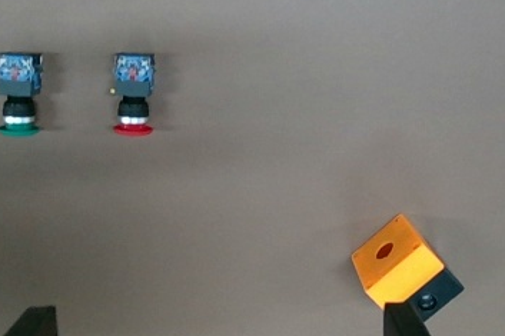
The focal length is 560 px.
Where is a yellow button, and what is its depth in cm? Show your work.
Position in the image: (395, 263)
Edge pixels: (364, 288), (423, 240)
Apparent size = sqrt((423 - 364)**2 + (288 - 240)**2) = 76 px
Actual size ~ 7.3 cm
Distance from the camera = focal length * actual size / apparent size = 560 * 7.3 / 76 = 53.8 cm
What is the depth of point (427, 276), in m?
0.518
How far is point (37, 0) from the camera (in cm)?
52.5
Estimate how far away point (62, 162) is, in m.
0.562
